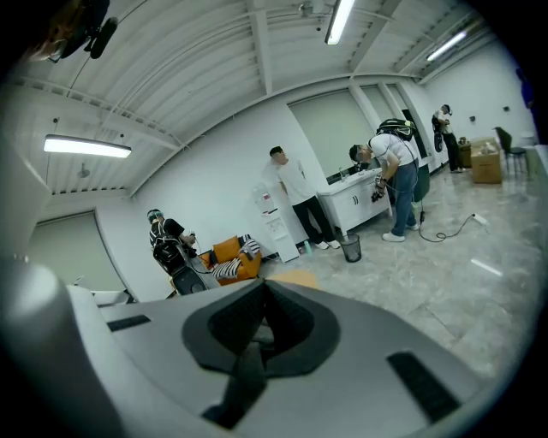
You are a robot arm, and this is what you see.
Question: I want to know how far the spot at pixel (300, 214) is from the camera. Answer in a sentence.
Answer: From the viewpoint of this photo, the spot at pixel (300, 214) is 1.85 m away.

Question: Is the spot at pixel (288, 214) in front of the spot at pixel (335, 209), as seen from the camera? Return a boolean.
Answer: false

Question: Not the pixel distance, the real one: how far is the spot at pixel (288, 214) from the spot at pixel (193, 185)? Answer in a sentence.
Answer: The distance of the spot at pixel (288, 214) from the spot at pixel (193, 185) is about 1.71 m.

